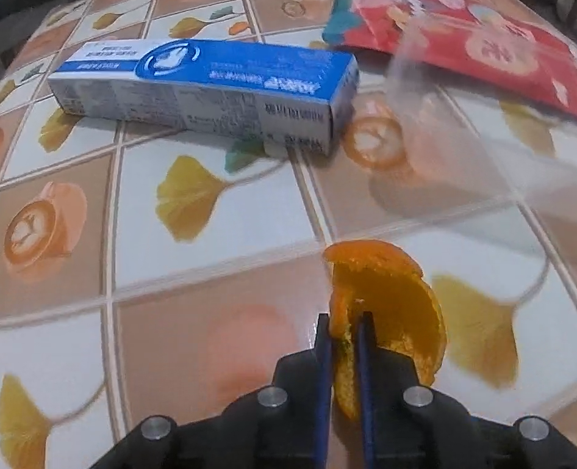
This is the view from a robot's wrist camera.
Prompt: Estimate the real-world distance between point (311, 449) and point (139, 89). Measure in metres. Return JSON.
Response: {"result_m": 0.19}

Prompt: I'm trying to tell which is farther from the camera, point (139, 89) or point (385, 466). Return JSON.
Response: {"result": "point (139, 89)"}

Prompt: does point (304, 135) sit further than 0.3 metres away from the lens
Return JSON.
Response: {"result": false}

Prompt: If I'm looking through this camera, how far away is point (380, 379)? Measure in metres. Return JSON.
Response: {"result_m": 0.08}

